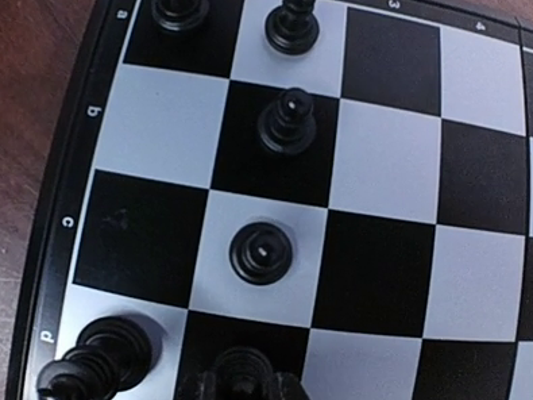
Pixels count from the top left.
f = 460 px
Operator: Which direction and how far sideways to align the fingertips with the black-and-grey checkered board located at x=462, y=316 (centimeters)? Use a full sentence.
Robot: Taken left-right from the claw, the black-and-grey checkered board is located 6.2 centimeters to the right.
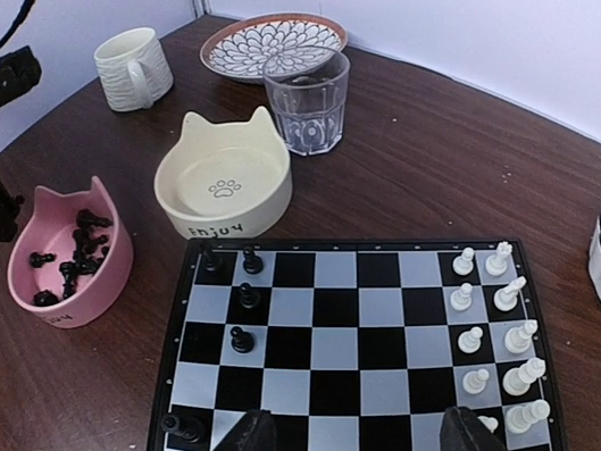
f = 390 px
Operator: Which direction and how far sideways to align the fingertips with the black chessman located at x=241, y=340 (centimeters)? Use a full sentence.
Robot: Taken left-right from the claw, the black chessman located at x=241, y=340 is located 7.6 centimeters to the left.
